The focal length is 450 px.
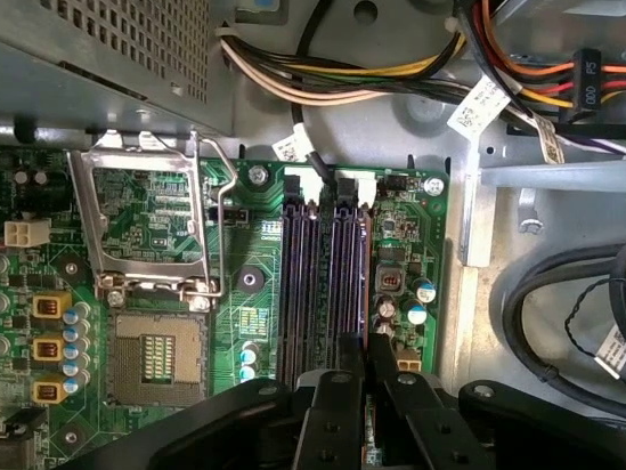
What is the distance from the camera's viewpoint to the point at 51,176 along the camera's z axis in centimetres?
18.5

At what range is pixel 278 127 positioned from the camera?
0.190 meters

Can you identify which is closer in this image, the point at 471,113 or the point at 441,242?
the point at 471,113

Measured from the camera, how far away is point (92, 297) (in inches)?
7.59

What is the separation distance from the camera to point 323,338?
182 mm

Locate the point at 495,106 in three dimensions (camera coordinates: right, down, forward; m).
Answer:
(0.063, -0.044, 0.151)

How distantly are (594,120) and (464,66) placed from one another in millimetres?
60

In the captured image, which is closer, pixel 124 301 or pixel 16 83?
pixel 16 83

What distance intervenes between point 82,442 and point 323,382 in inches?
5.50

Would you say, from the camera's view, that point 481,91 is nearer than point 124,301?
Yes

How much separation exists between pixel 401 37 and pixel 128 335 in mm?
170

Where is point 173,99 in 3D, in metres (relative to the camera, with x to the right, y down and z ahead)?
(-0.037, -0.036, 0.121)

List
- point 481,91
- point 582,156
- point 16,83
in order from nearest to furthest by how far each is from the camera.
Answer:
1. point 16,83
2. point 481,91
3. point 582,156

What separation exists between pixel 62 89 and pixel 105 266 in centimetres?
10.9

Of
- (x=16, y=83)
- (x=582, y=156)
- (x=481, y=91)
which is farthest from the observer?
(x=582, y=156)

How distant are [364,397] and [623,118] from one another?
162 millimetres

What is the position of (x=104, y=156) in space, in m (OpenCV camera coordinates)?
(-0.073, -0.027, 0.160)

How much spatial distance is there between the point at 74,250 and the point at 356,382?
5.31 inches

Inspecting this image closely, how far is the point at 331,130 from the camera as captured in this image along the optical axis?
190 millimetres

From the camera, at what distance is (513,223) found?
19.6 cm

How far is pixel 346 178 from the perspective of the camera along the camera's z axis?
0.167 meters

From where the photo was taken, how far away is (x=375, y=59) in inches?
7.30

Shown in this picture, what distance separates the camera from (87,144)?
0.189m
